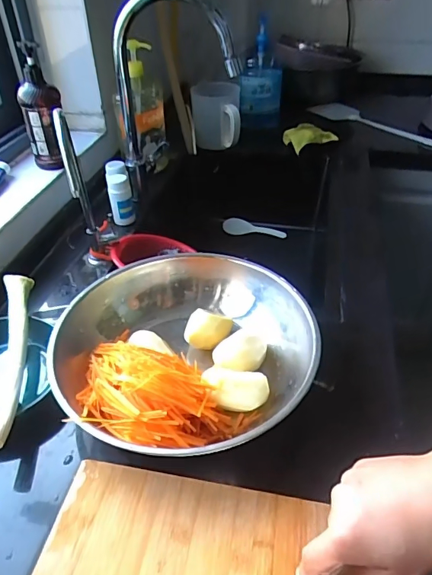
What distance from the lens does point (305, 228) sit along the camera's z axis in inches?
47.35

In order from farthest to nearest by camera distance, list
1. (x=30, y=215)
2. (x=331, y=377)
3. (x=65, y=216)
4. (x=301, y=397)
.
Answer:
(x=65, y=216), (x=30, y=215), (x=331, y=377), (x=301, y=397)

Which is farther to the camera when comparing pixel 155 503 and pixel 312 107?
pixel 312 107

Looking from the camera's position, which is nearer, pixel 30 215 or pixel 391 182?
pixel 30 215

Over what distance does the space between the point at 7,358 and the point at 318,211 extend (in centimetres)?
83.3

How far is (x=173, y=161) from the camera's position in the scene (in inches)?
43.12

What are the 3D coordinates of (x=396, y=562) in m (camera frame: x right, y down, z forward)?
(0.118, 0.179, 0.295)

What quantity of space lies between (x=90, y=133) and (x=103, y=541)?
837 millimetres

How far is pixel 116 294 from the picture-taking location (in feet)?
2.036

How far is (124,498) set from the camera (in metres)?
0.431

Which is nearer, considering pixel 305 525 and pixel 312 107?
pixel 305 525

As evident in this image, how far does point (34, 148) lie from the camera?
818mm

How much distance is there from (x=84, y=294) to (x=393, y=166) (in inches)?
35.66

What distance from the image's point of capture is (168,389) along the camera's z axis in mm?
470

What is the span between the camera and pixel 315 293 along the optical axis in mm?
1177

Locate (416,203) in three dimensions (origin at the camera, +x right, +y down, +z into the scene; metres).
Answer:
(0.527, -0.221, 1.165)

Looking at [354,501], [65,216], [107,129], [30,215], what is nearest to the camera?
[354,501]

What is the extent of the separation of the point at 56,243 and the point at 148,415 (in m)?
0.492

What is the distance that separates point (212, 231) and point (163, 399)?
752mm

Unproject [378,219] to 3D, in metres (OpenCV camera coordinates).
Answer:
(0.431, -0.181, 1.176)

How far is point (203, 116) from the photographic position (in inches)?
41.46

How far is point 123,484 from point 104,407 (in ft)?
0.268

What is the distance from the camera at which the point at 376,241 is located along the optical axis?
3.900ft
